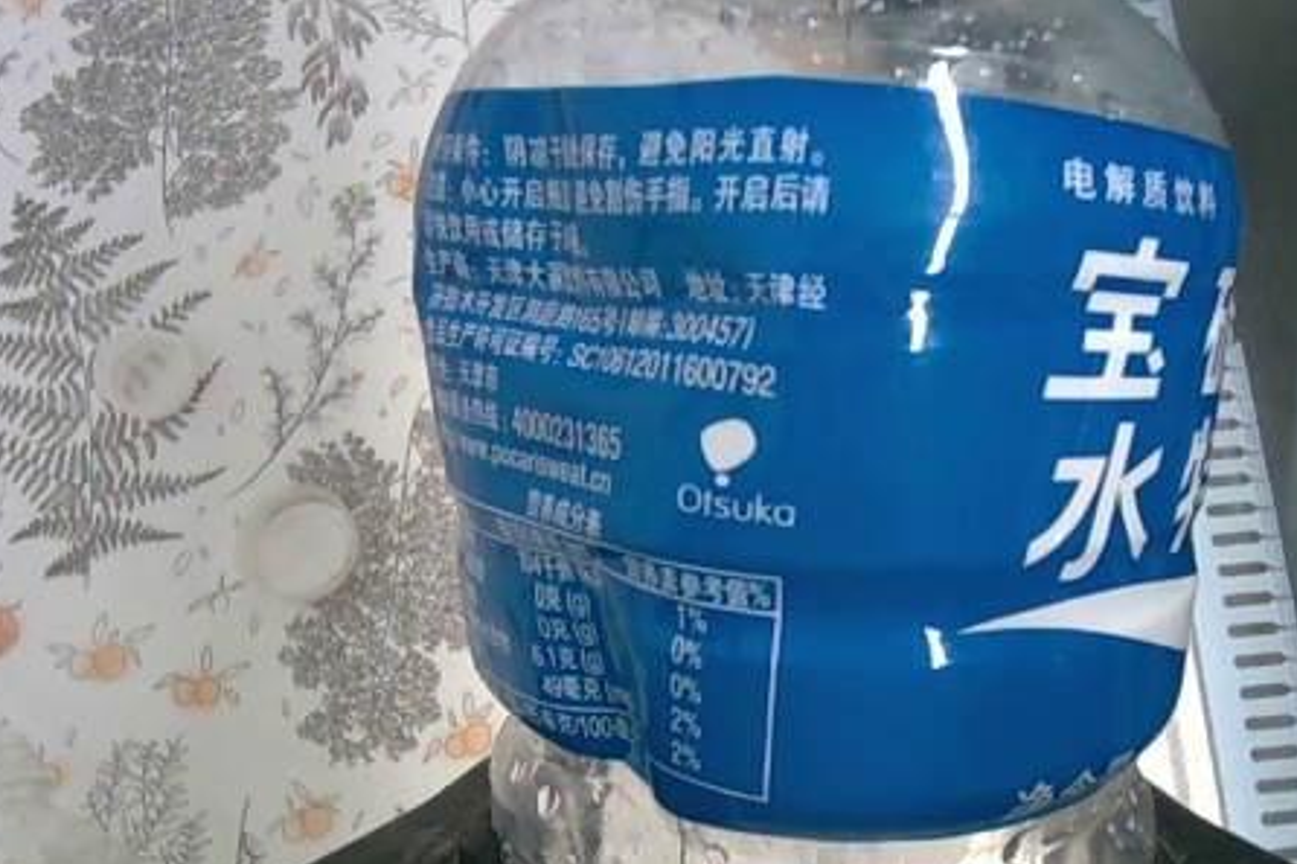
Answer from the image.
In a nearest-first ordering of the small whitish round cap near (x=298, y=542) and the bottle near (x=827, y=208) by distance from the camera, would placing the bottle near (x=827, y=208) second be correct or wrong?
Wrong.
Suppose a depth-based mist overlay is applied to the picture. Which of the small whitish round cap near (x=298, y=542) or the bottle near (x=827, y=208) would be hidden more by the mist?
The small whitish round cap.
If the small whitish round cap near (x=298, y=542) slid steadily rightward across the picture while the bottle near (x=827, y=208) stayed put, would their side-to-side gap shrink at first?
Yes.
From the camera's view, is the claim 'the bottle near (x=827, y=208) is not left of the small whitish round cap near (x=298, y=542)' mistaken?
No.
